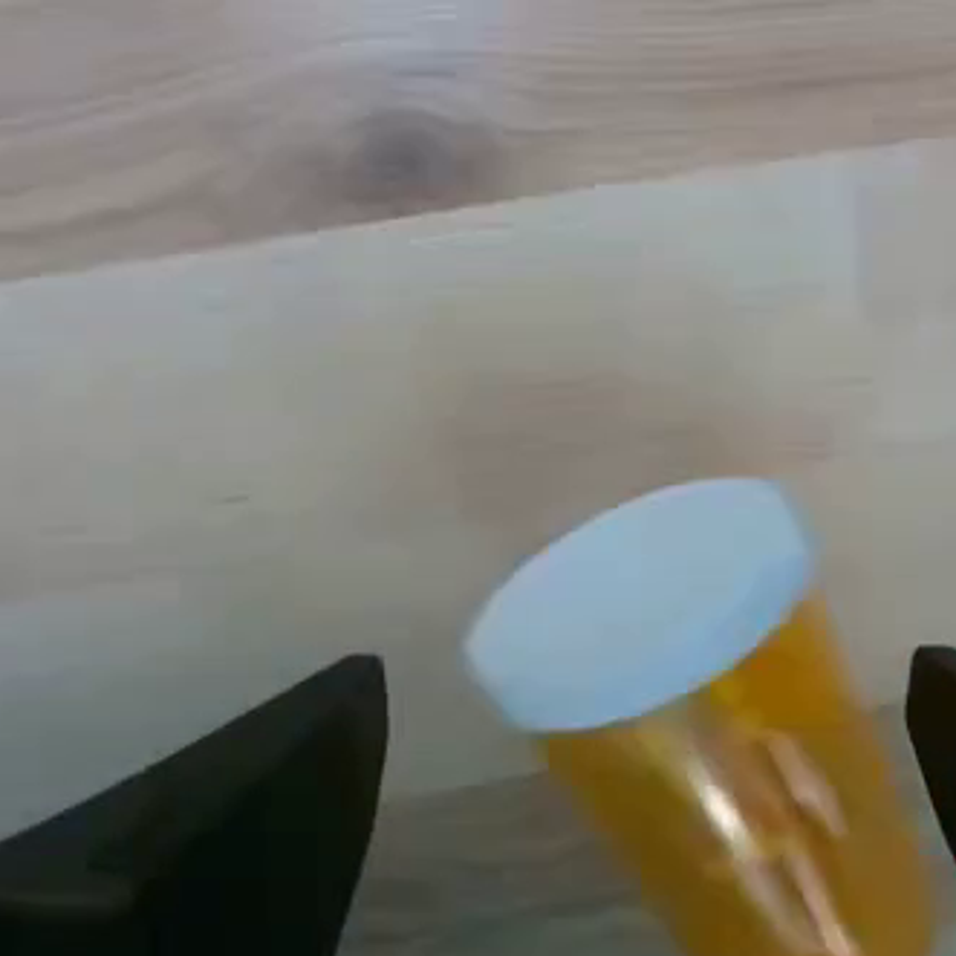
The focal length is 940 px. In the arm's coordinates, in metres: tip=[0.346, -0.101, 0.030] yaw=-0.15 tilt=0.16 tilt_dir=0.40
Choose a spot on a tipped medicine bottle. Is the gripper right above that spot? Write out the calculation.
Tipped medicine bottle: at (709, 735)
Where the gripper would land: (606, 618)
Error right in the image ≈ 0.010 m
Error up in the image ≈ -0.010 m
Image right, in the arm's axes = (cos(yaw), sin(yaw)) = (cos(-0.15), sin(-0.15)) = (0.989, -0.149)
Image up, in the arm's axes = (-sin(yaw), cos(yaw)) = (0.149, 0.989)
Move = error right · image right + error up · image up = 0.010 · (0.989, -0.149) + (-0.010) · (0.149, 0.989) = (0.008, -0.011) m
Goal = tip + move = (0.346, -0.101) + (0.008, -0.011) = (0.354, -0.112) m
Distance to move = √(0.008² + (-0.011)²) = 0.014 m
Lined up (within 0.02 m)? 0.014 < 0.02, so yes
